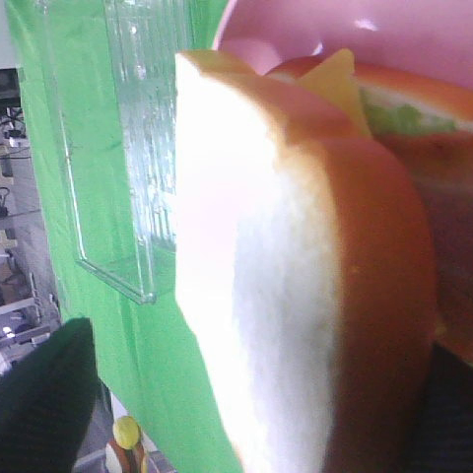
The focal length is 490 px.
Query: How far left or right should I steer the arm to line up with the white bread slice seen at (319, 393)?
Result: 1.8 cm right
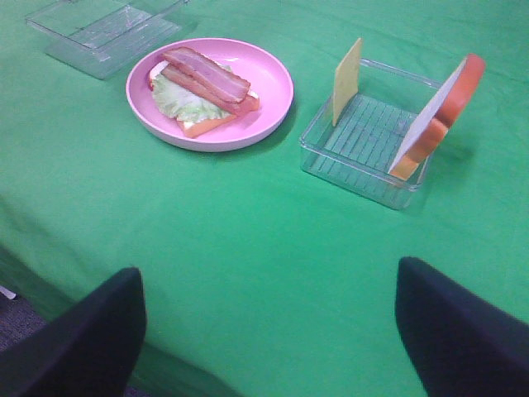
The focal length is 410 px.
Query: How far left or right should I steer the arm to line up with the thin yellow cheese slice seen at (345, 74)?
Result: 11.0 cm right
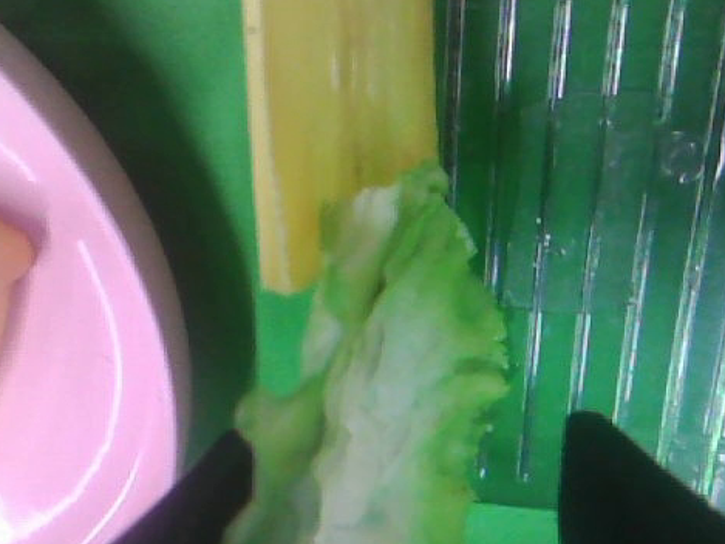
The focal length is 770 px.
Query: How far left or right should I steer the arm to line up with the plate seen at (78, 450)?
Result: 8.8 cm left
